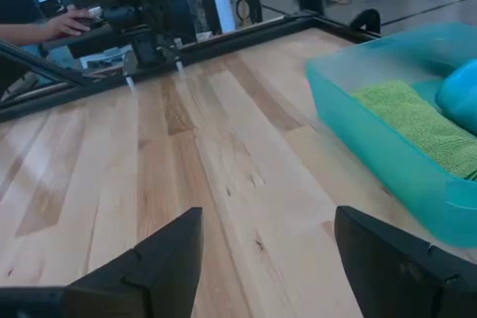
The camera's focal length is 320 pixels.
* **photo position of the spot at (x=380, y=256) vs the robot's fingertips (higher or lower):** lower
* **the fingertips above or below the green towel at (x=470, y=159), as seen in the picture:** below
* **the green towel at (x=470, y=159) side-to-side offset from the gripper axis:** right: 6.0 inches
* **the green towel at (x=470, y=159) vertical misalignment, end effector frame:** down: 0.8 inches
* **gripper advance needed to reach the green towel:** 4.5 inches
